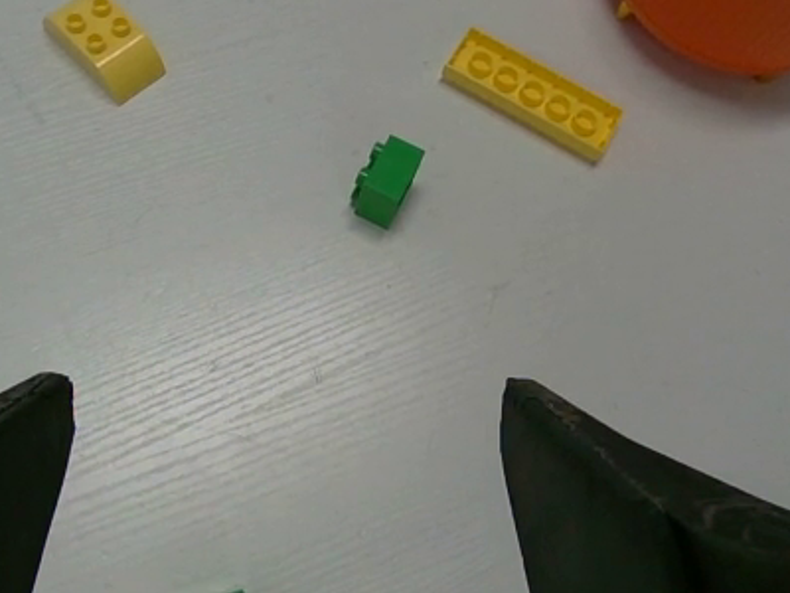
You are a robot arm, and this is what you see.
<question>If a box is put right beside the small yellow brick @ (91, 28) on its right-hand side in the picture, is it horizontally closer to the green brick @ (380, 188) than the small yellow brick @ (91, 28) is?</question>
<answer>yes</answer>
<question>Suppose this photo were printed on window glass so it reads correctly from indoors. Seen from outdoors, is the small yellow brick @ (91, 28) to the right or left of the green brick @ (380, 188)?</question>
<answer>right</answer>
